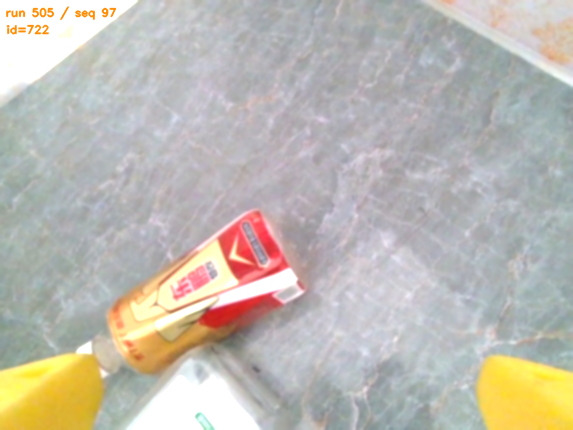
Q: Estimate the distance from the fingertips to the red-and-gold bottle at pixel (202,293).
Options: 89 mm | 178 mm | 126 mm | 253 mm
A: 178 mm
